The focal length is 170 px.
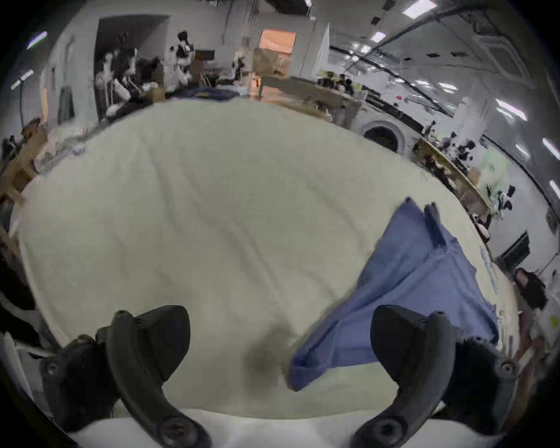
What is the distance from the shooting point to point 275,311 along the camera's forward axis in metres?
0.164

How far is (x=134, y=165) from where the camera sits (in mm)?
243

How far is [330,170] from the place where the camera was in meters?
0.380

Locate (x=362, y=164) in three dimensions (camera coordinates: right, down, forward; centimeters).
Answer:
(26.3, -18.8, 48.1)

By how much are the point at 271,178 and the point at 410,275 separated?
0.973 ft

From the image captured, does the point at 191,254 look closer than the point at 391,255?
Yes

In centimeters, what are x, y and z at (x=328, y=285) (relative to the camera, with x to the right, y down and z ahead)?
(6.0, 7.6, 19.5)

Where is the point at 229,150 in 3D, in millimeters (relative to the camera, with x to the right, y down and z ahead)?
(-109, -159, 335)

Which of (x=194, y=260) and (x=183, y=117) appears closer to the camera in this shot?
(x=194, y=260)

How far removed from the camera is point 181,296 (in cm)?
14.7

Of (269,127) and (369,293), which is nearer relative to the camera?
(369,293)

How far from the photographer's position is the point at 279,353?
137 millimetres

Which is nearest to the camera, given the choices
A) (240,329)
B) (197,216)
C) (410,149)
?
(240,329)

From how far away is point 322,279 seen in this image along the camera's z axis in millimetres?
199

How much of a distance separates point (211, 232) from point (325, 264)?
0.500 ft

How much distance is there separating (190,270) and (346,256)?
0.204 meters

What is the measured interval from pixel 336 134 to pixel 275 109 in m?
0.313

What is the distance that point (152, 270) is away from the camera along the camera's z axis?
152 millimetres

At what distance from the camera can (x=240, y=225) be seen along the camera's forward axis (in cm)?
22.2

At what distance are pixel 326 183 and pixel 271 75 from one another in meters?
1.303

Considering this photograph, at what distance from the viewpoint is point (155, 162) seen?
261 mm

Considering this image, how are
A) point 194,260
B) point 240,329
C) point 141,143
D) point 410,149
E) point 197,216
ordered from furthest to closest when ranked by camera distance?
point 410,149 > point 141,143 > point 197,216 > point 194,260 > point 240,329

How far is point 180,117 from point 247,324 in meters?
0.601
